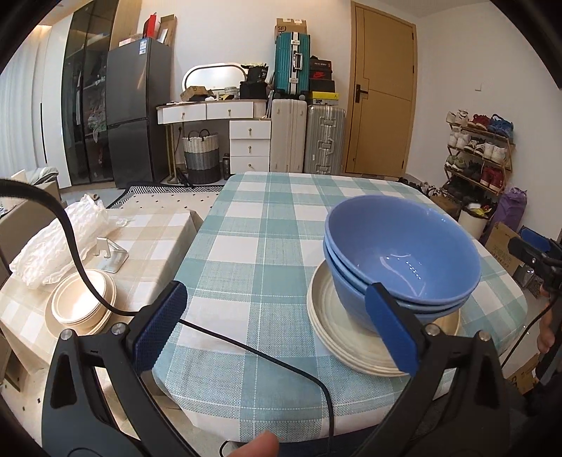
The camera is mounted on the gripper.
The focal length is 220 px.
Question: Distance from the metal stand near <110, 254> to the beige checked cloth near <154, 239>?
A. 6 in
B. 3 in
C. 4 in
D. 2 in
Answer: A.

Question: Compute the depth of the metal stand near <110, 254> in camera coordinates.
A. 34 in
B. 48 in
C. 24 in
D. 17 in
Answer: D.

Question: Does the spot at <323, 73> fall at a range of less than 40 in from the camera?
A. No
B. Yes
Answer: A.

Question: distance from camera to the spot at <314, 372>?
A. 2 in
B. 1 in
C. 8 in
D. 4 in
Answer: C.

